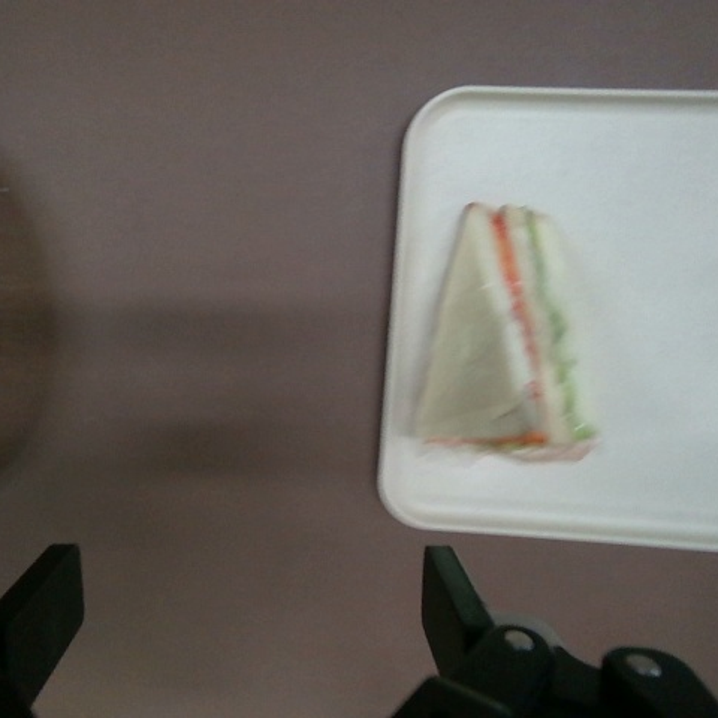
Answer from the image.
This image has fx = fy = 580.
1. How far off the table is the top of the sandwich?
1.7 cm
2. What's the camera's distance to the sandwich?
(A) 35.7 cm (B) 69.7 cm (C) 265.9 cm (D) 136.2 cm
(A) 35.7 cm
